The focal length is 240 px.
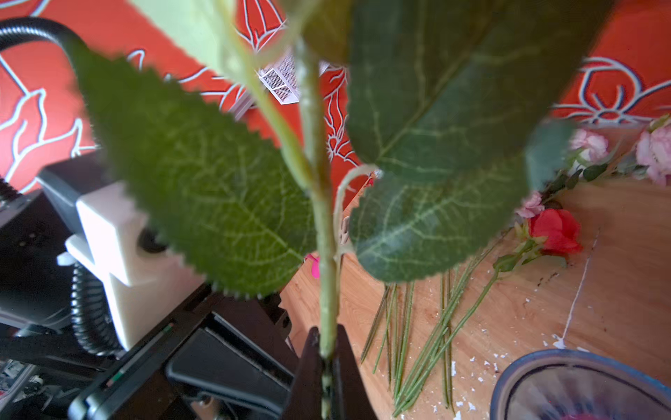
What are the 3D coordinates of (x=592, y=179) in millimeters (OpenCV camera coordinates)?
(435, -38, 385)

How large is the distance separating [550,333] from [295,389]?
0.417 m

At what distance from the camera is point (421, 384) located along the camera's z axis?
377 mm

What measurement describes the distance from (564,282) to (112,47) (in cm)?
89.4

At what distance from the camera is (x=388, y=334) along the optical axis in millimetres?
458

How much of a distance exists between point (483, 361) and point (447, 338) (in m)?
0.055

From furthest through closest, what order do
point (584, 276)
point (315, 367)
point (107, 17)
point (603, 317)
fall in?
point (107, 17) > point (584, 276) > point (603, 317) > point (315, 367)

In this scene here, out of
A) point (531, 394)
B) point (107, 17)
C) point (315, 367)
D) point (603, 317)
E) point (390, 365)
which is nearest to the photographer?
point (315, 367)

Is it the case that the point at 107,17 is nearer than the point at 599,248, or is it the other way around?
the point at 599,248

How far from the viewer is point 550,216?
35.8 cm

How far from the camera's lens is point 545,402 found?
15.6 centimetres

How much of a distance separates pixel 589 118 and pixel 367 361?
616 mm

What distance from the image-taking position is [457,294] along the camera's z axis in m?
0.419

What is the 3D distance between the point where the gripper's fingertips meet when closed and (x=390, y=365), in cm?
41.1

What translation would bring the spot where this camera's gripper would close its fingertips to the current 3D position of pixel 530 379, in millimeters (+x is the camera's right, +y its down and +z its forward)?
(137, 60, 64)

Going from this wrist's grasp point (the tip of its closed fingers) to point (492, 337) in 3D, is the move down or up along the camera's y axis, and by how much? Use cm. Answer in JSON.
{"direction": "down", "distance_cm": 13.6}

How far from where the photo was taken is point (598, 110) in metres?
0.443

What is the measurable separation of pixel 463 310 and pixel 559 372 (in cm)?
26.6

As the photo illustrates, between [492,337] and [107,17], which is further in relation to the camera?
[107,17]

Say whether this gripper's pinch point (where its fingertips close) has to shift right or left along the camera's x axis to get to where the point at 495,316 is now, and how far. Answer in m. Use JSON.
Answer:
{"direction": "right", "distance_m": 0.261}

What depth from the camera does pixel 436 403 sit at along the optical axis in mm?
353

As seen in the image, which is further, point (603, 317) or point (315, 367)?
point (603, 317)

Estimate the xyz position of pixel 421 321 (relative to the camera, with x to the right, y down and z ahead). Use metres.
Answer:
(0.172, 0.201, 0.433)

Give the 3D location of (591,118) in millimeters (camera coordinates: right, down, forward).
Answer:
(510, -155, 454)

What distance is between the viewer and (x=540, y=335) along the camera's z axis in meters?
0.323

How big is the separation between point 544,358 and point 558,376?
0.48 inches

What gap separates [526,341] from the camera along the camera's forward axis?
32.9 cm
